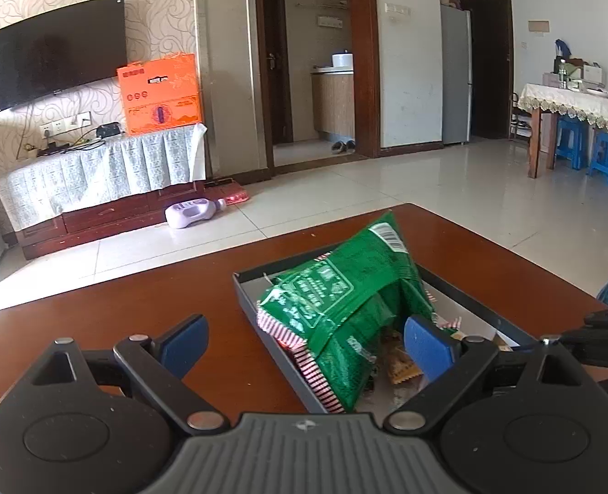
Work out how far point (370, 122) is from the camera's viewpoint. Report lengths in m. ~2.69 m
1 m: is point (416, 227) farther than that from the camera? no
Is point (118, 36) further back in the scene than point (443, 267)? yes
